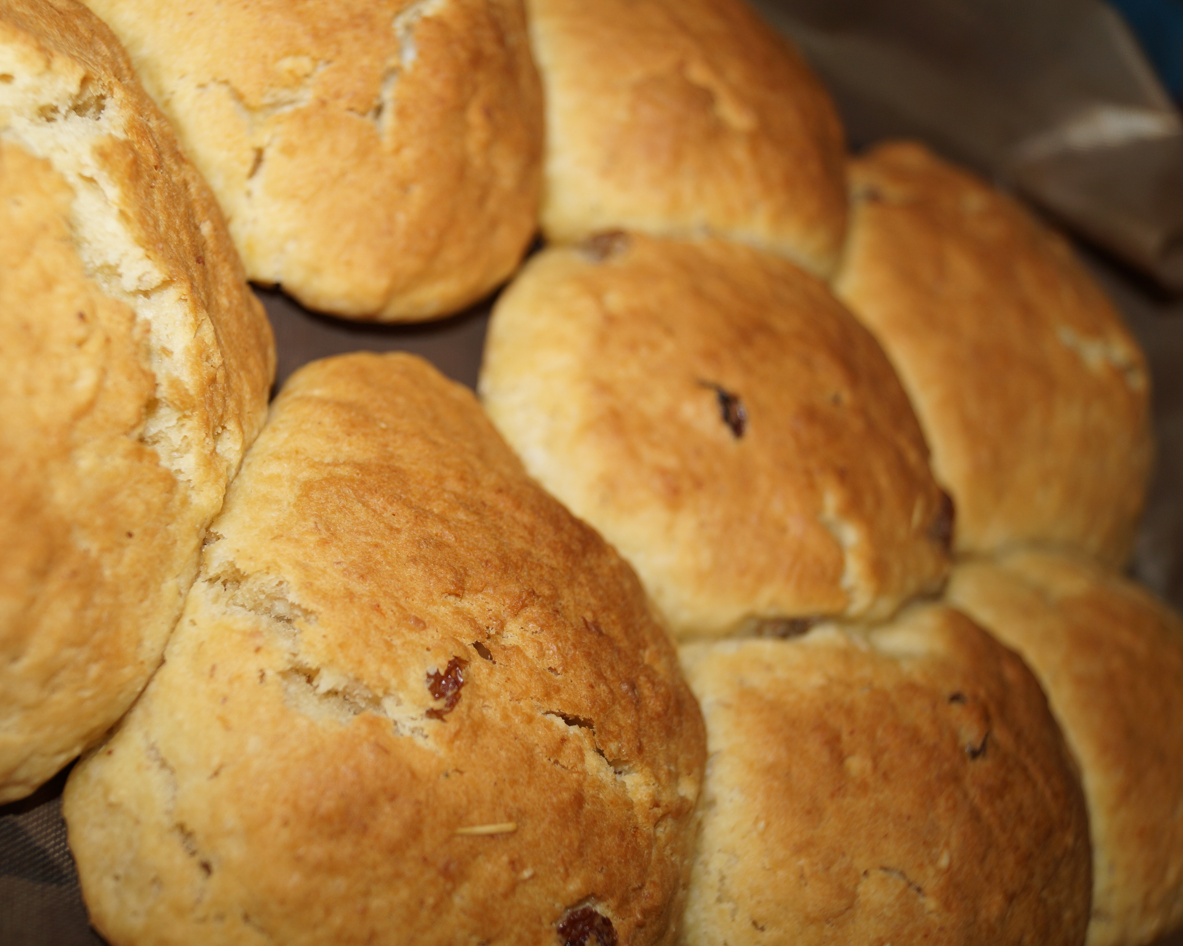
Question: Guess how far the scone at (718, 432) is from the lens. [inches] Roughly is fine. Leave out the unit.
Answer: 8

